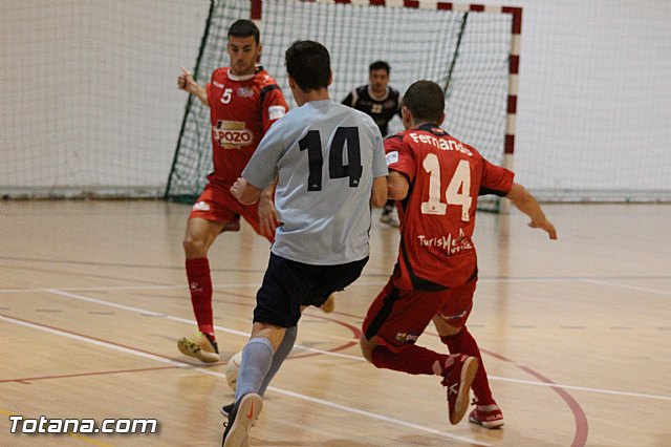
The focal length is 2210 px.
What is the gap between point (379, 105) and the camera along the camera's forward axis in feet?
82.5

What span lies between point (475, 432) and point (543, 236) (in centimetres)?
1578

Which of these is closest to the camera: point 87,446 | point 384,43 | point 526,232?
point 87,446

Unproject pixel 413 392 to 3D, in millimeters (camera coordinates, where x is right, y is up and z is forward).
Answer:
(374, -811, 10602)

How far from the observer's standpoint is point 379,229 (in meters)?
25.2

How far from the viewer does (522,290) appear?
17.3 metres

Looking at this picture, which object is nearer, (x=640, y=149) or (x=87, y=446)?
(x=87, y=446)

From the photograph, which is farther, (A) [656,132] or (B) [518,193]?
(A) [656,132]

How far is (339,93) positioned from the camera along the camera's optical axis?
1203 inches

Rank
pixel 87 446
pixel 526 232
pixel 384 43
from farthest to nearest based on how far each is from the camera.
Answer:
pixel 384 43, pixel 526 232, pixel 87 446

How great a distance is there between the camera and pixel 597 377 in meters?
11.5

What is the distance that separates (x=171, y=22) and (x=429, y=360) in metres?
20.0

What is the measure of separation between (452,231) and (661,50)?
24.8 m

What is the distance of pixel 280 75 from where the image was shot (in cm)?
2909

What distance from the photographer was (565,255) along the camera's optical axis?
71.5 ft

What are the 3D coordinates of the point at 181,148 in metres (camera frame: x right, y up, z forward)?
(-2.01, 0.98, 28.94)

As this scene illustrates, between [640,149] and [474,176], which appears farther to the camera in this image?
[640,149]

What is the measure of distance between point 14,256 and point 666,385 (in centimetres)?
840

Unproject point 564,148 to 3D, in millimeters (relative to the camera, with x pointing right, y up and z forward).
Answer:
(3362, 1100, 32500)

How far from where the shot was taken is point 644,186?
1345 inches

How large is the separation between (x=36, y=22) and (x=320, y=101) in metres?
18.9

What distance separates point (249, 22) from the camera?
1184 centimetres

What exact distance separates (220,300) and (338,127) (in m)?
7.17
